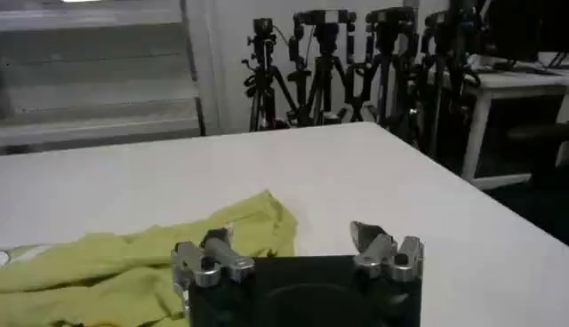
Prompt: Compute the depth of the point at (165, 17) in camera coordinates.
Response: Approximately 98.8 centimetres

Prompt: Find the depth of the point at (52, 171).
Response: Approximately 55.3 centimetres

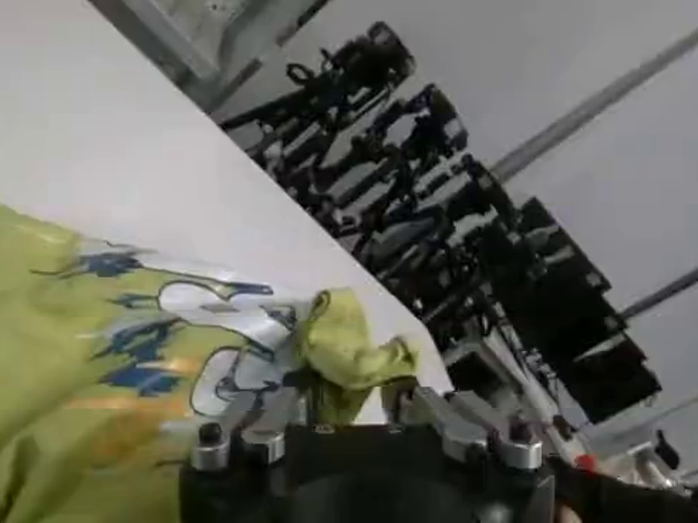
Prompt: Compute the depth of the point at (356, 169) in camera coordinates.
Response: Approximately 133.5 centimetres

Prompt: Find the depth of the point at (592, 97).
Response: Approximately 183.0 centimetres

